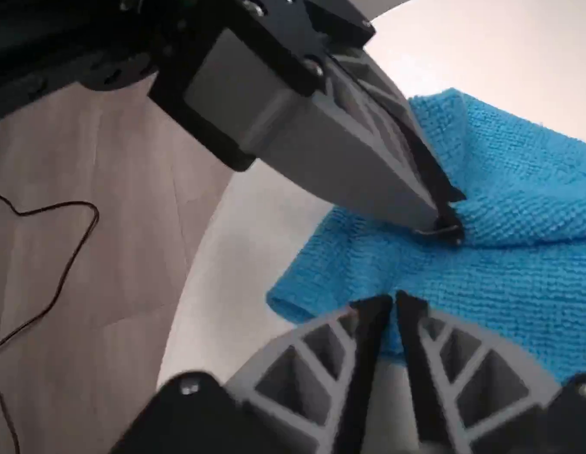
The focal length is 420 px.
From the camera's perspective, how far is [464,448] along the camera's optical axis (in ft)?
0.195

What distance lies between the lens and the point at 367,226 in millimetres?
141

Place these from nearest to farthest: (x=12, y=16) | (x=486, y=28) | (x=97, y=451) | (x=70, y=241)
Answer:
1. (x=12, y=16)
2. (x=486, y=28)
3. (x=97, y=451)
4. (x=70, y=241)

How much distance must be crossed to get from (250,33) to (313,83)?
0.017 m

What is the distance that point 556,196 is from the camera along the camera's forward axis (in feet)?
0.383

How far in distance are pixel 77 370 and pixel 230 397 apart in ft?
3.569

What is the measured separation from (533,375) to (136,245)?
50.13 inches

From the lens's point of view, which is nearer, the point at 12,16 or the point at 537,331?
the point at 12,16

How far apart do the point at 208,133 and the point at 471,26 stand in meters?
0.252

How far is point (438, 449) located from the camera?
0.214 feet

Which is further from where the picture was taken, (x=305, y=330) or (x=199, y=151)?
(x=199, y=151)

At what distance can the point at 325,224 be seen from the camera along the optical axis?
146mm

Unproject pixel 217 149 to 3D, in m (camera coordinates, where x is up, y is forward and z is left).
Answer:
(0.020, 0.115, 0.020)

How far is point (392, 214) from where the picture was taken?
119 mm

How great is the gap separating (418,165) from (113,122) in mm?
1812

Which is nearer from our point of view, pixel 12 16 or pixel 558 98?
pixel 12 16

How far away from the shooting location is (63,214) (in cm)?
138.2

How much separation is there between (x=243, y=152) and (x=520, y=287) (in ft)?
0.285

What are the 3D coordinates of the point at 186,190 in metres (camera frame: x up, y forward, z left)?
(0.114, 1.390, 0.337)

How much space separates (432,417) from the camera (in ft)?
0.234

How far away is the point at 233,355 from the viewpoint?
13.1 centimetres

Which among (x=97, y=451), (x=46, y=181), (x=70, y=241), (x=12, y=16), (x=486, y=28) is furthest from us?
(x=46, y=181)

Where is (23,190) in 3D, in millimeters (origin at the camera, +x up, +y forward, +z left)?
(115, 1493, 928)
